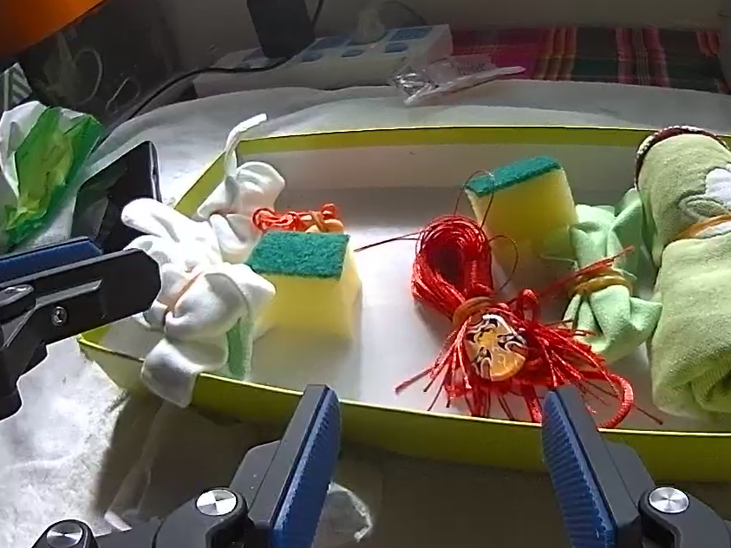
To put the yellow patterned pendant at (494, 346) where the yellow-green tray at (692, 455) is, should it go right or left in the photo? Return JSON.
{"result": "right"}
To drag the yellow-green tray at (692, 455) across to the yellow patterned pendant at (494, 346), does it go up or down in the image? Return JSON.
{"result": "up"}
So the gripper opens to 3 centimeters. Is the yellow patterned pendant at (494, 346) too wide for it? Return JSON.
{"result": false}
